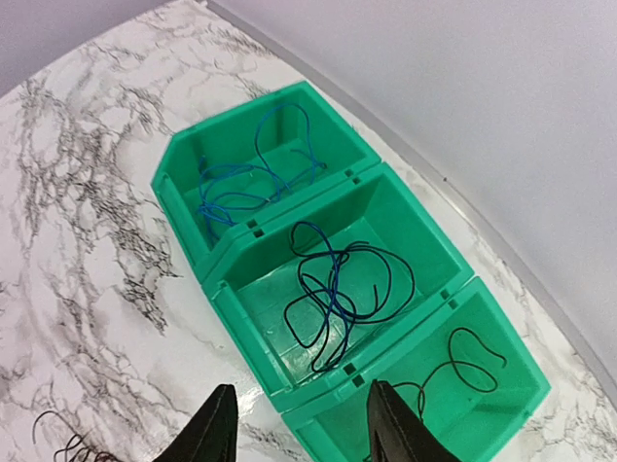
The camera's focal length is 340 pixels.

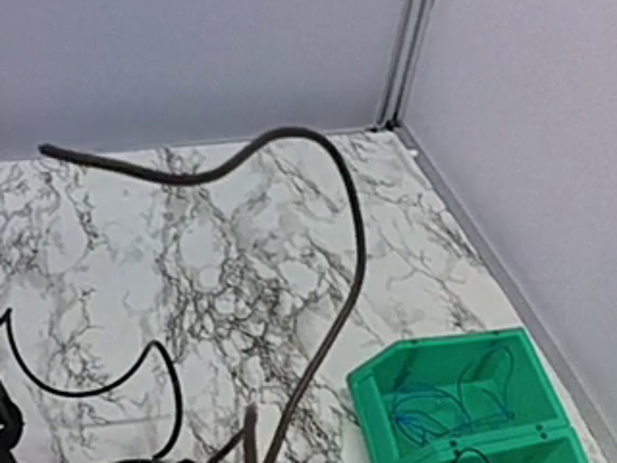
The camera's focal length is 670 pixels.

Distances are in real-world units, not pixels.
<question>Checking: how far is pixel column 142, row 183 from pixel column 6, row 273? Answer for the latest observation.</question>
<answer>approximately 22.2 centimeters</answer>
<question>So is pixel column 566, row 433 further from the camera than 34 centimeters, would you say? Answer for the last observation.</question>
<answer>yep</answer>
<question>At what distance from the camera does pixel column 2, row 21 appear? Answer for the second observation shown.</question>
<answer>approximately 77.1 centimeters</answer>
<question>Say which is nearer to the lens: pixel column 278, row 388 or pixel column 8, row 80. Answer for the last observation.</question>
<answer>pixel column 278, row 388</answer>
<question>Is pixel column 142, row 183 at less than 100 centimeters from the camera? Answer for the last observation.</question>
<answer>yep</answer>
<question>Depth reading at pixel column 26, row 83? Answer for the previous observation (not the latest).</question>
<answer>approximately 41.1 centimeters</answer>
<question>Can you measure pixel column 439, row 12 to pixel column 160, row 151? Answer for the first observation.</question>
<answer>approximately 33.4 centimeters</answer>
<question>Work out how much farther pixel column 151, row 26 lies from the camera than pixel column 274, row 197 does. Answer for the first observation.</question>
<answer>approximately 14.1 centimeters</answer>
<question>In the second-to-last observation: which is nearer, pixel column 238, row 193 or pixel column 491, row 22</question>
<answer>pixel column 491, row 22</answer>
